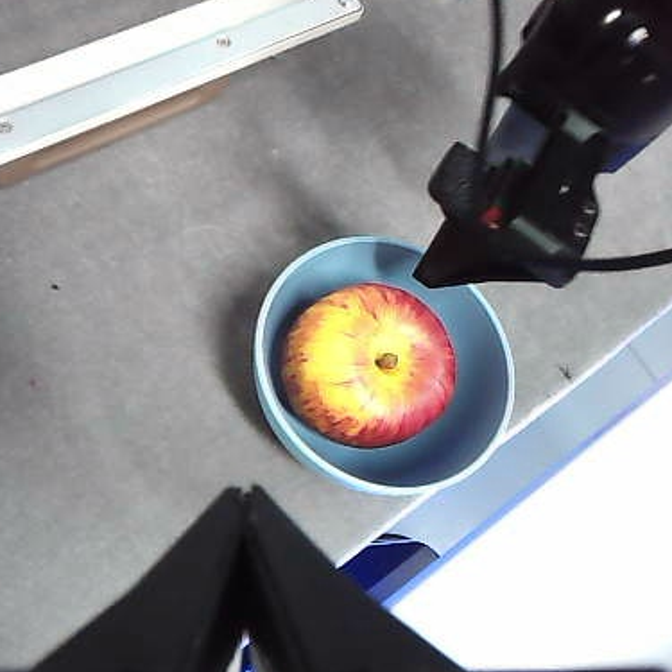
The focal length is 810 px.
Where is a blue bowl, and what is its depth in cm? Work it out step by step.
Pixel: (434, 459)
Edges: (271, 290), (492, 449)
Apparent span = √((492 - 271)² + (449 - 290)²) = 272 px
Real span ≈ 11.9 cm
Depth = focal length · real span / apparent span = 810 · 11.9 / 272 = 35.4 cm
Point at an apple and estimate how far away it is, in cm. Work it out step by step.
Pixel: (370, 361)
Edges: (290, 405), (444, 328)
Apparent span = √((444 - 290)² + (405 - 328)²) = 172 px
Real span ≈ 7.7 cm
Depth = focal length · real span / apparent span = 810 · 7.7 / 172 = 36.3 cm
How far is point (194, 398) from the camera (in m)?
0.390
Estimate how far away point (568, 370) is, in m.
0.444
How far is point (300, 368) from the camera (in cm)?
35.5
